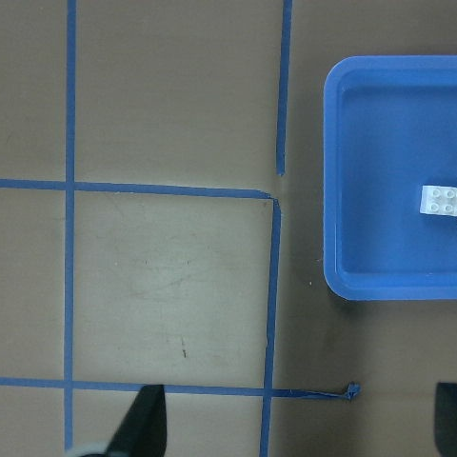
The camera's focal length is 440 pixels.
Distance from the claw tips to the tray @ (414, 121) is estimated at 42.2 cm.
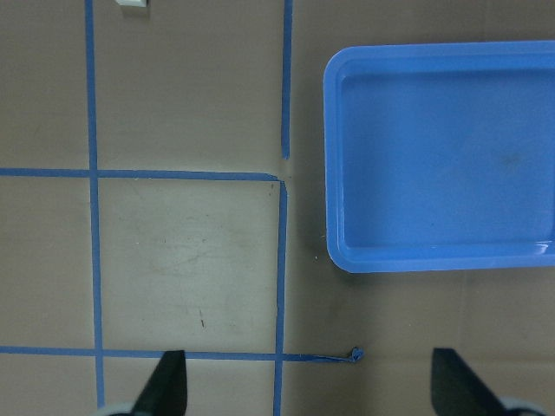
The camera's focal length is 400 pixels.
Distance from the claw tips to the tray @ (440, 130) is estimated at 41.7 cm.
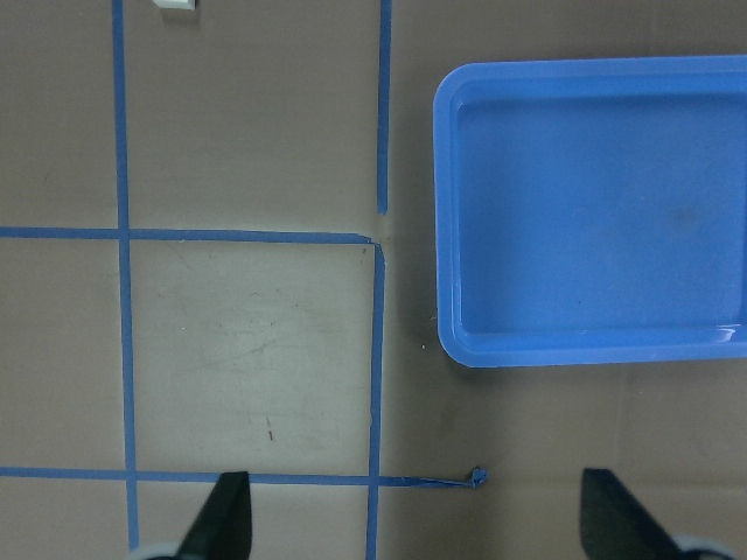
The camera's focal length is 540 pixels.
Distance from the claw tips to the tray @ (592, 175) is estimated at 41.8 cm.
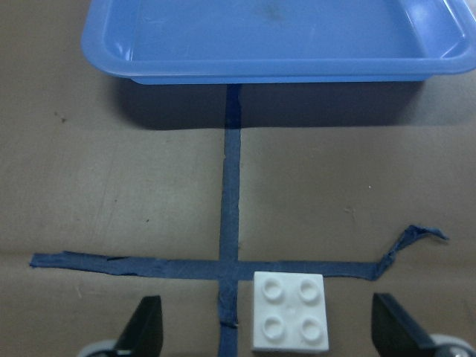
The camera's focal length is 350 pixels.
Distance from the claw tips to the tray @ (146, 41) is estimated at 20.8 cm.
